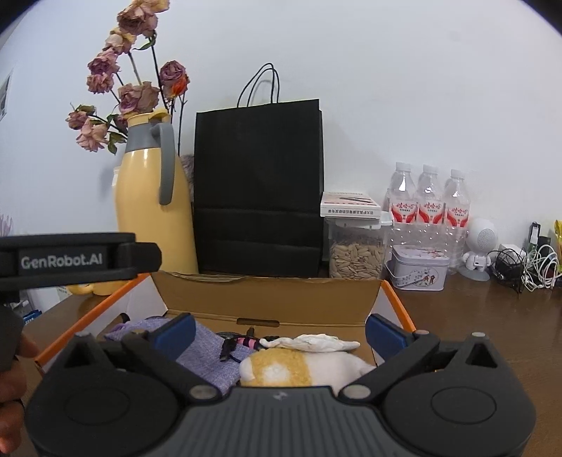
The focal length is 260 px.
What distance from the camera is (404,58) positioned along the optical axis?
1.332 feet

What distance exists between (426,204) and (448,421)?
510mm

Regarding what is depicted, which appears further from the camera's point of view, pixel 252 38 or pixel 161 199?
pixel 252 38

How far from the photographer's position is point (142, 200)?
1.183ft

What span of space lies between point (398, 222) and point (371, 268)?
4.78 inches

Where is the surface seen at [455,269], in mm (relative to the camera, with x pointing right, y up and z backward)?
(390, -36, -492)

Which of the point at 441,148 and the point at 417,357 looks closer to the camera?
the point at 417,357

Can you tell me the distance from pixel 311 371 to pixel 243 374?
2.17 inches

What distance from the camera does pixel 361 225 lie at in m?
0.411

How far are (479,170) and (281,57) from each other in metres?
0.516

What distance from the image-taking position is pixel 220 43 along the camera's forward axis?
1.556ft

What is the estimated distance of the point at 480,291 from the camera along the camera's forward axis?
405 millimetres

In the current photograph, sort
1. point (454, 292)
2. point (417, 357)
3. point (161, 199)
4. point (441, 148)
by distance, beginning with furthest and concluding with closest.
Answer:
point (441, 148) > point (454, 292) > point (161, 199) > point (417, 357)

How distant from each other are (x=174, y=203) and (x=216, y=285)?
155 millimetres

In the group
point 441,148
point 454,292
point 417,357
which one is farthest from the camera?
point 441,148

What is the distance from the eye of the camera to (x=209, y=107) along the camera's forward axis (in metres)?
0.537

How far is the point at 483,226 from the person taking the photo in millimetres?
429

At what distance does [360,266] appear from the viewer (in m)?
0.446

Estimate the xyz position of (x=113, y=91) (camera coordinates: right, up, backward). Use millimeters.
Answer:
(-516, 498, -563)

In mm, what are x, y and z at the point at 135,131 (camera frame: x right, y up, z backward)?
(-242, 202, -348)

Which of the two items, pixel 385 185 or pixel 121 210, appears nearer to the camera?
pixel 121 210

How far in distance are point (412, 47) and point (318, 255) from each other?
1.708 ft

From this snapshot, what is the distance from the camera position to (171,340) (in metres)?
0.101
